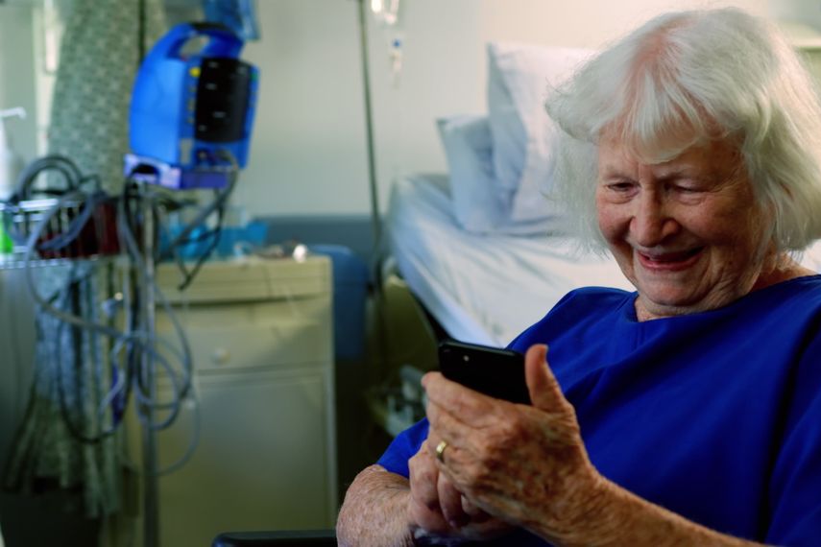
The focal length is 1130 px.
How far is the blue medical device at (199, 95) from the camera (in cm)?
241.4
